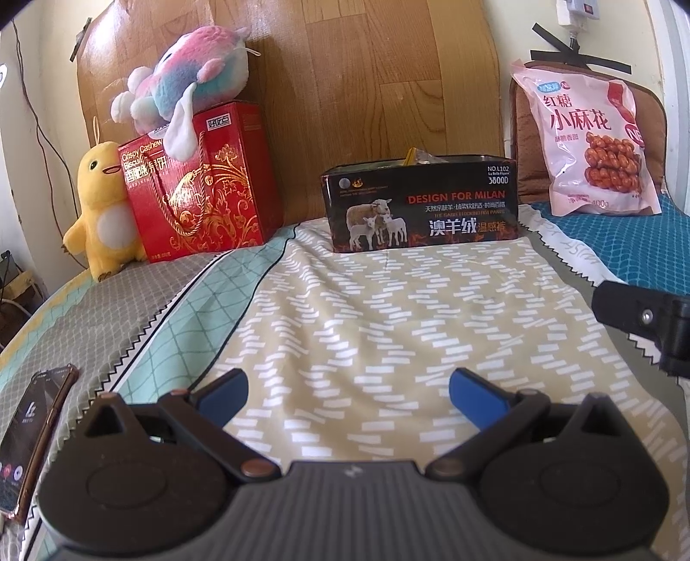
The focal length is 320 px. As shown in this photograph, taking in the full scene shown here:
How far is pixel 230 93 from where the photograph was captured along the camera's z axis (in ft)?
1.096

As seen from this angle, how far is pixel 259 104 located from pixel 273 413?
1.450 ft

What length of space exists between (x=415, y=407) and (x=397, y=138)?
40.1 cm

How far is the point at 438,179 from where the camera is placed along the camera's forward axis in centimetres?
28.7

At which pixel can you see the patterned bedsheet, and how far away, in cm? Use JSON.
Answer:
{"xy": [387, 311], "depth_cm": 22.6}

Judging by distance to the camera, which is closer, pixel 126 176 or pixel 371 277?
pixel 371 277

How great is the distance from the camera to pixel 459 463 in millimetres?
61

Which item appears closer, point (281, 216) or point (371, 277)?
point (371, 277)

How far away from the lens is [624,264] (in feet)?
0.703

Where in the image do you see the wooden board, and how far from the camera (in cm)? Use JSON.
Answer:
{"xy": [345, 86], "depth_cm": 38.6}

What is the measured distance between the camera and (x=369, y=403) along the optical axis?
15.7 cm

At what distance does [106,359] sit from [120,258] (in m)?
0.300

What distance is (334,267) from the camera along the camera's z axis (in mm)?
304

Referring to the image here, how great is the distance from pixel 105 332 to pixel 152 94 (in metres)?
0.291

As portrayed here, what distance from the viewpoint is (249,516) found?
4.6 centimetres

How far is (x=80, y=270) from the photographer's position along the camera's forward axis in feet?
1.738

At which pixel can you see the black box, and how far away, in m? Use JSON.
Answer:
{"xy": [420, 205], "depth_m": 0.301}

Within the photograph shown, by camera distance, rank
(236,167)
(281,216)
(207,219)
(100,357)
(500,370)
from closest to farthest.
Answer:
1. (500,370)
2. (100,357)
3. (236,167)
4. (207,219)
5. (281,216)

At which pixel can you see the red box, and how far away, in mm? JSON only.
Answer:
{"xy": [198, 181], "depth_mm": 370}

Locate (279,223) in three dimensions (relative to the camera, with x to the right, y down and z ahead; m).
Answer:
(-0.110, -0.110, 0.468)

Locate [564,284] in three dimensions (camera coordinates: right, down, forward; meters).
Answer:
(0.168, -0.009, 0.215)
